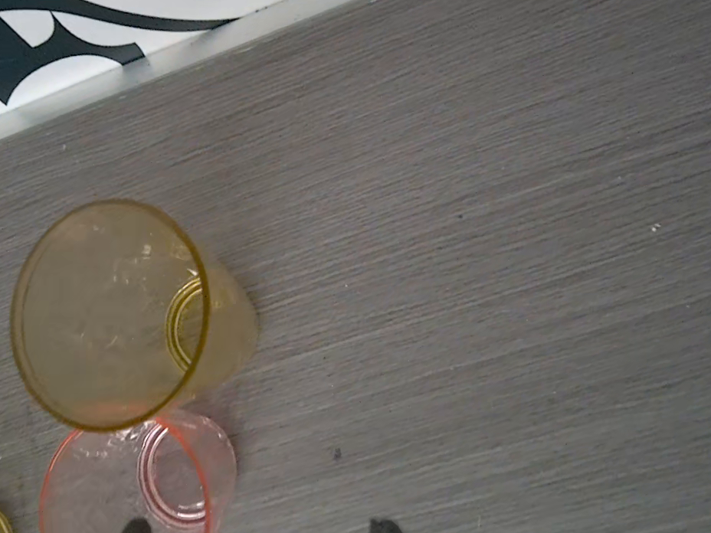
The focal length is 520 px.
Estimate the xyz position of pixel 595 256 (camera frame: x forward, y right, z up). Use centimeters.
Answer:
(32.2, 13.3, 0.6)

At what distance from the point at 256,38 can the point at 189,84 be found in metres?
0.06

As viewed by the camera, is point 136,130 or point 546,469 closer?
point 546,469

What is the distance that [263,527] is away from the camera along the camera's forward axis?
0.30 metres

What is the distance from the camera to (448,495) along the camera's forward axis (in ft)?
1.00

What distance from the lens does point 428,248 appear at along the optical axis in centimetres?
32.6

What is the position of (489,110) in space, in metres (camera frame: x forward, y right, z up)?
(0.338, 0.080, 0.092)

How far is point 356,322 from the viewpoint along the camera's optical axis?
32.0 centimetres

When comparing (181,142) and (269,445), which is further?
(181,142)

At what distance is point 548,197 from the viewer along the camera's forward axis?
1.077ft

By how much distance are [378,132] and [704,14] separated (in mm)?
198

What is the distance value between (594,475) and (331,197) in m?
0.20

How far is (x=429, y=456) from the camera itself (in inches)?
12.10

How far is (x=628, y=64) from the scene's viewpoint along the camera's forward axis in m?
0.34

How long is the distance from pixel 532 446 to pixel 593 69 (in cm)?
21.3

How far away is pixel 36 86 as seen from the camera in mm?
360

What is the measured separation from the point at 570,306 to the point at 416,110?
0.468 feet

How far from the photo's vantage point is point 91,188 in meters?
0.34

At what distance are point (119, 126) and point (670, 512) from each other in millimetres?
395

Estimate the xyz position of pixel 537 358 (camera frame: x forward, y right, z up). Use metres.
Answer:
(0.314, 0.099, -0.048)

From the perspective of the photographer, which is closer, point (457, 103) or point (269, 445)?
point (269, 445)
